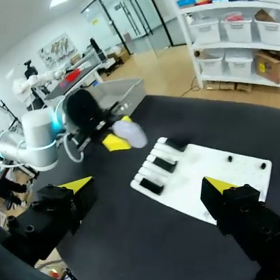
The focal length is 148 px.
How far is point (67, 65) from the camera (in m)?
3.481
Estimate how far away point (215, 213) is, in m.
0.077
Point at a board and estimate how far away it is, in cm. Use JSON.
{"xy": [231, 167], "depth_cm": 27.2}
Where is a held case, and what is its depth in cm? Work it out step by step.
Pixel: (128, 133)
Edge pixels: (116, 121), (146, 143)
Span in the image = √((146 - 116)² + (143 - 121)²) = 37 px
Actual span ≈ 5.8 cm
Distance = focal length · actual span / span in the image = 148 · 5.8 / 37 = 23.2 cm
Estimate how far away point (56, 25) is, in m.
2.766
